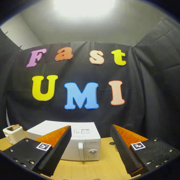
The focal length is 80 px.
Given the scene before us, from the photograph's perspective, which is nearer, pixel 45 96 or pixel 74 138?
pixel 74 138

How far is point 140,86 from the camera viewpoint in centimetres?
76.6

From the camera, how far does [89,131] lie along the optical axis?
395 millimetres

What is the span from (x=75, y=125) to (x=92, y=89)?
459 millimetres

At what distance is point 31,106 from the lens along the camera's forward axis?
743mm

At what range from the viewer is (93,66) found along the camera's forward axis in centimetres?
90.1

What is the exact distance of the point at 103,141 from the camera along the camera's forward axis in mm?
599

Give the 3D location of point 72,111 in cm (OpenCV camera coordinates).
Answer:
(-16.7, 23.8, 78.1)

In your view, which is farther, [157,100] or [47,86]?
[47,86]

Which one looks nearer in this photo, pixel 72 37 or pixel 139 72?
pixel 139 72

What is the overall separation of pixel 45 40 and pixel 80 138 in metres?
3.18

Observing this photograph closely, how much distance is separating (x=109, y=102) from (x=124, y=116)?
0.774 feet

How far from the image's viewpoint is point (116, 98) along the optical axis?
32.24 inches

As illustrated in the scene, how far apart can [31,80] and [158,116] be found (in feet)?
4.53

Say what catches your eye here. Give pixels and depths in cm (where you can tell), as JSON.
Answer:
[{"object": "round knob", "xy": [92, 151], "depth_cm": 30.1}, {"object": "upright handle", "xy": [80, 151], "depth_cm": 28.0}, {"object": "cream toaster", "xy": [12, 135]}, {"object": "white microwave", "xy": [77, 141], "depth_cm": 30.5}, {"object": "counter", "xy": [84, 169]}]

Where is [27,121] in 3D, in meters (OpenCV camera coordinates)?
(-0.720, 0.405, 0.689)

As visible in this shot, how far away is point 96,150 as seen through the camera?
30.4 cm

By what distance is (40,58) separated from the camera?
2.914 ft
